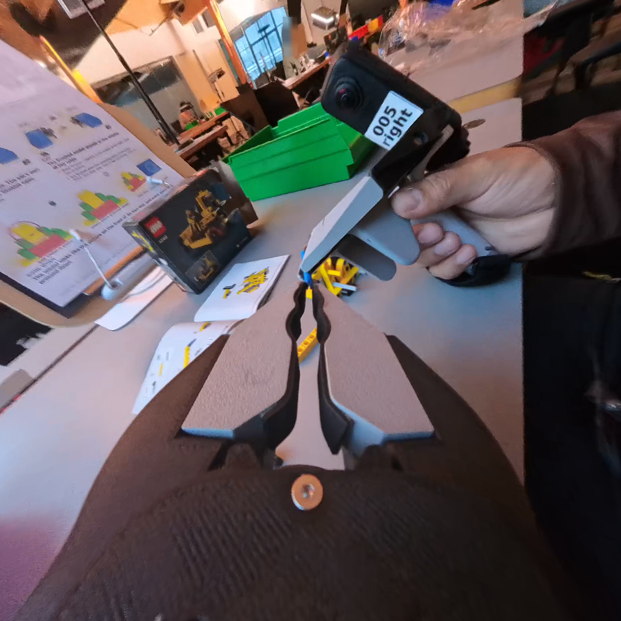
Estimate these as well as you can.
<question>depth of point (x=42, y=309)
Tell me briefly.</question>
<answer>Point (x=42, y=309) appears at a camera distance of 12.0 inches.</answer>
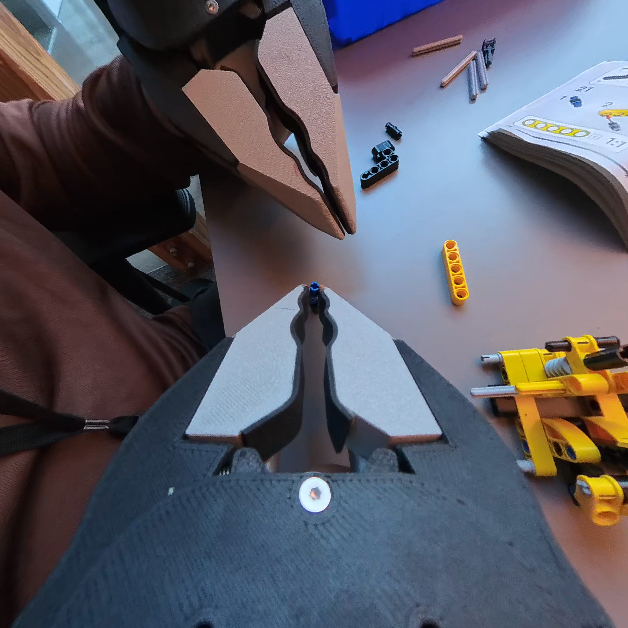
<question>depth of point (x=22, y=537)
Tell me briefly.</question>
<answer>Point (x=22, y=537) appears at a camera distance of 6.0 inches.</answer>
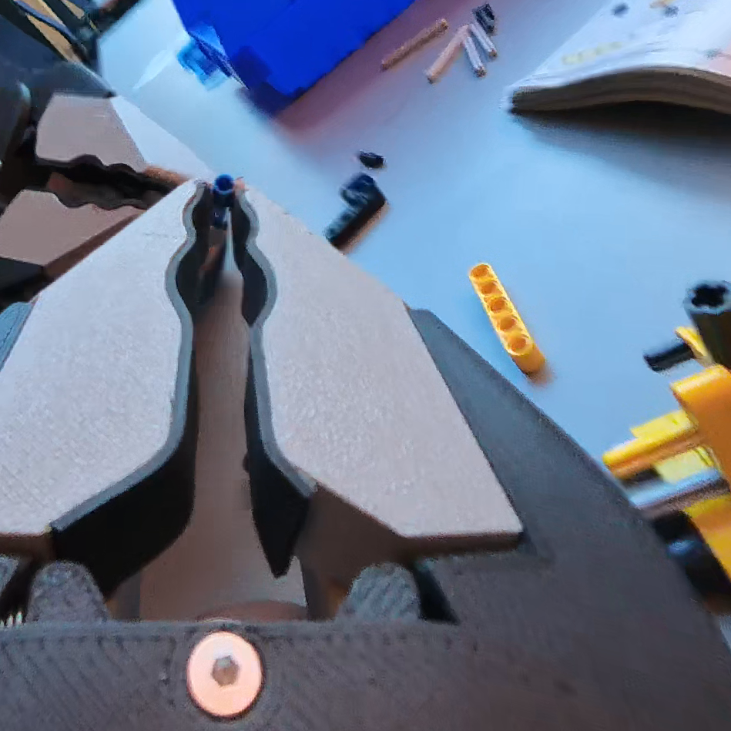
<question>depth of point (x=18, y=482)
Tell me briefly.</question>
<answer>Point (x=18, y=482) appears at a camera distance of 2.6 inches.</answer>
